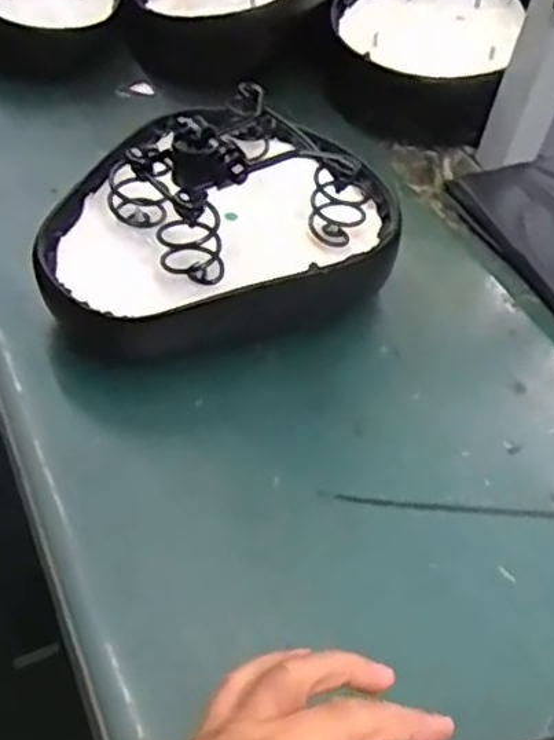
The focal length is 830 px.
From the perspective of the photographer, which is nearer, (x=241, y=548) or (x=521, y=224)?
(x=241, y=548)

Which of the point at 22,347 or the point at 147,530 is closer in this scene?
the point at 147,530

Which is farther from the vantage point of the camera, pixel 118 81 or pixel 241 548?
pixel 118 81

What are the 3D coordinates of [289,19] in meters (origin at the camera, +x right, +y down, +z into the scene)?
(0.013, -0.355, 0.809)

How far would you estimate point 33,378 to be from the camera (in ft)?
1.872

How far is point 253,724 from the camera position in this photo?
0.355 m

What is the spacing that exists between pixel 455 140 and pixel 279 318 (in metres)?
0.315

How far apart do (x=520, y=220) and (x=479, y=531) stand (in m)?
0.291

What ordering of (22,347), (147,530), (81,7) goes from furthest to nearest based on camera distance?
(81,7) → (22,347) → (147,530)

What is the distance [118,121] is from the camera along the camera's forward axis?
809 millimetres

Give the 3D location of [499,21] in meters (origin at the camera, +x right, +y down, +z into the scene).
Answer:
(0.233, -0.363, 0.832)

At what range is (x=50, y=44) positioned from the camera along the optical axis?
0.806 metres

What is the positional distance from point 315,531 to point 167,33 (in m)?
0.554

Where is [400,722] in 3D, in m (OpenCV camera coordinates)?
(0.053, 0.149, 0.365)

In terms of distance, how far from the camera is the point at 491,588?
0.515m

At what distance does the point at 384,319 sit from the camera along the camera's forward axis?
2.113ft

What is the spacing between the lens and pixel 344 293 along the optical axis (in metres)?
0.642

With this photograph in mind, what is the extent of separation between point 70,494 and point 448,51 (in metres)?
0.563

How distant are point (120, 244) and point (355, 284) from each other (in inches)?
7.19

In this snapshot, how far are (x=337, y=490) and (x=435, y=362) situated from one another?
0.143 meters

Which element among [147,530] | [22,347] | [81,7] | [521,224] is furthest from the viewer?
[81,7]

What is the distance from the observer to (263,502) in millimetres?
536

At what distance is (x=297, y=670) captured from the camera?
1.228ft
